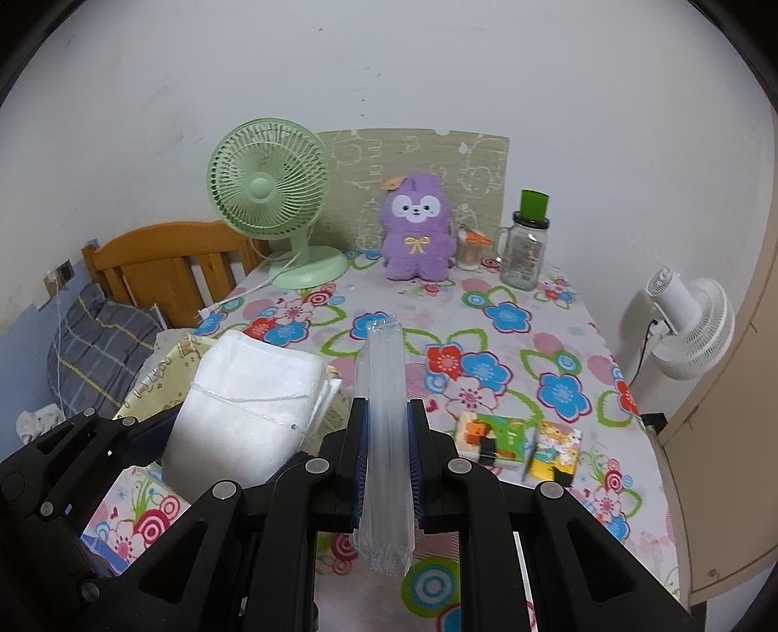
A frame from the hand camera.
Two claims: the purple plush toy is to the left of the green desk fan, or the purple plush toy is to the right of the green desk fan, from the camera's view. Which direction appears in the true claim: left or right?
Right

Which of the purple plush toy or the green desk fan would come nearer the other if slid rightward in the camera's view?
The green desk fan

